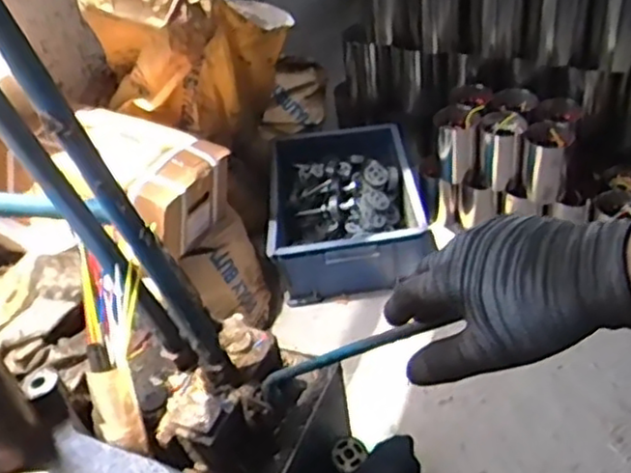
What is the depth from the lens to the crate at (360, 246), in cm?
144.4
